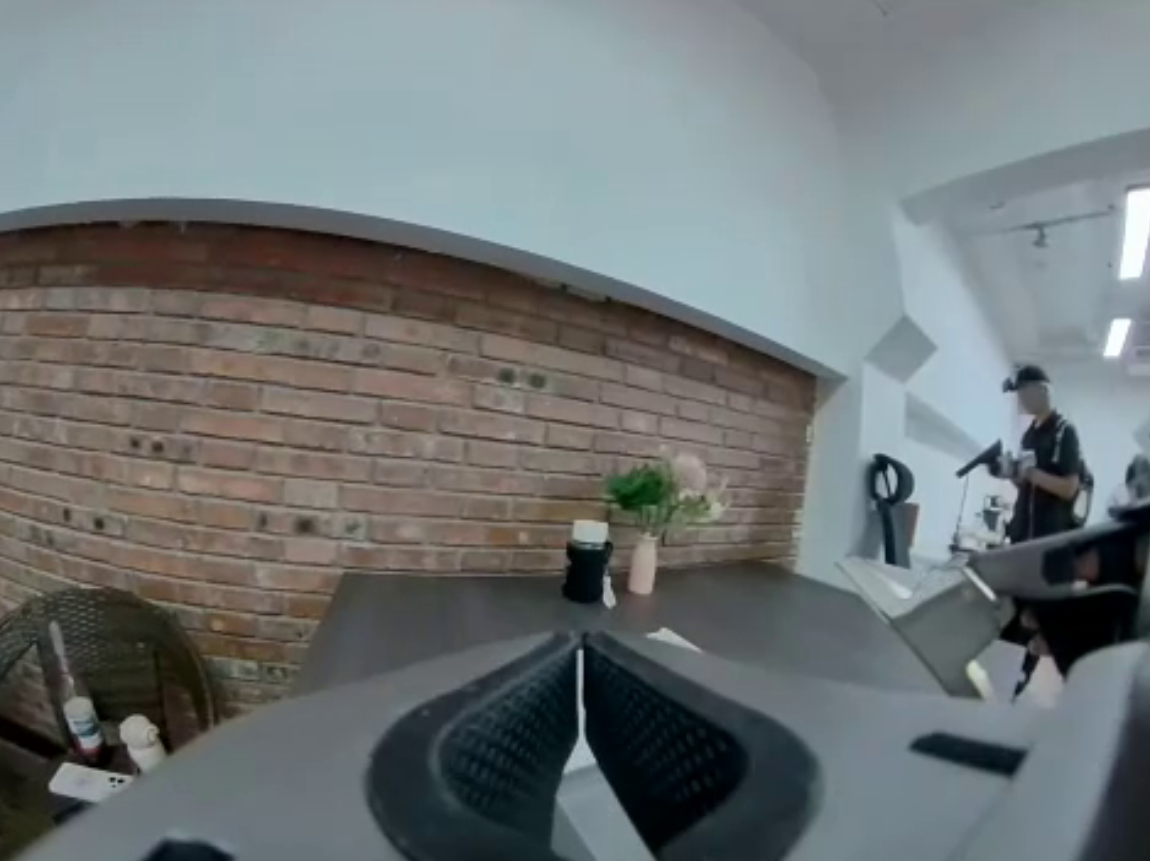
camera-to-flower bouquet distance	0.771 metres
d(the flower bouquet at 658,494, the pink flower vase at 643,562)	0.158 metres
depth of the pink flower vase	0.787 metres
